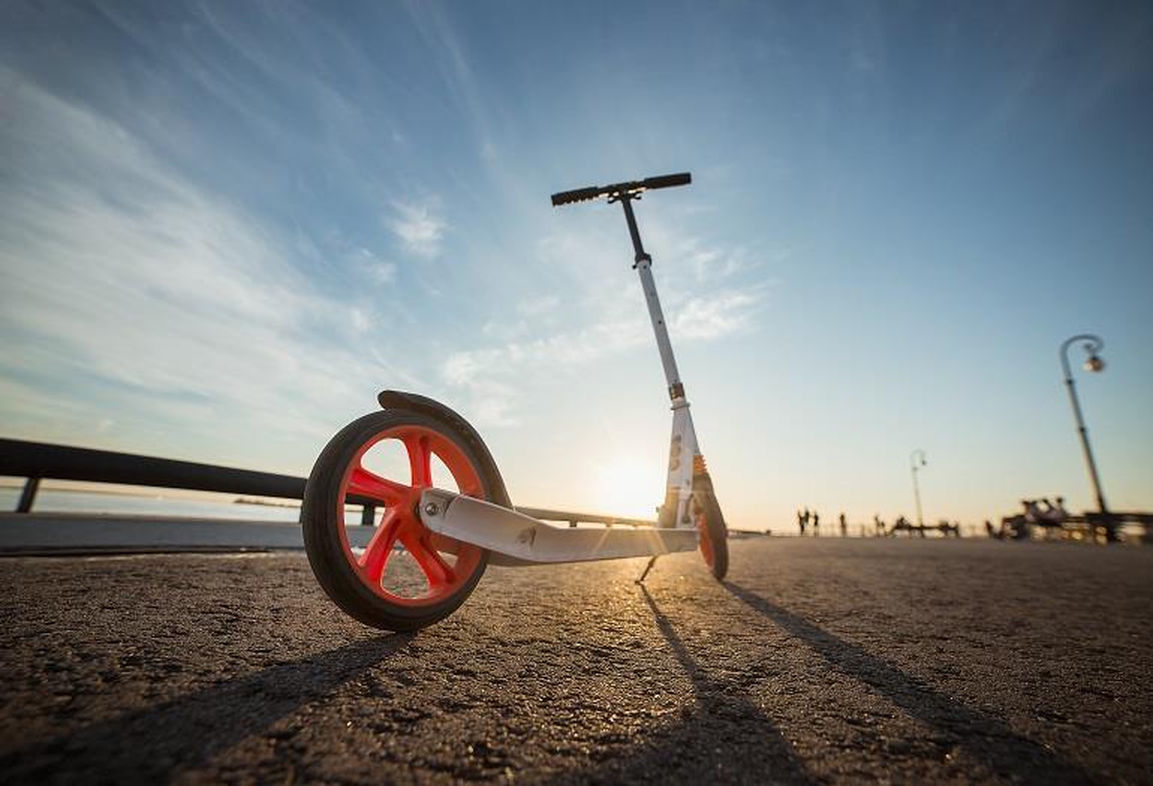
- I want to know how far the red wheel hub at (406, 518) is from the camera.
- 58.8cm.
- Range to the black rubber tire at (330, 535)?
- 49.2cm.
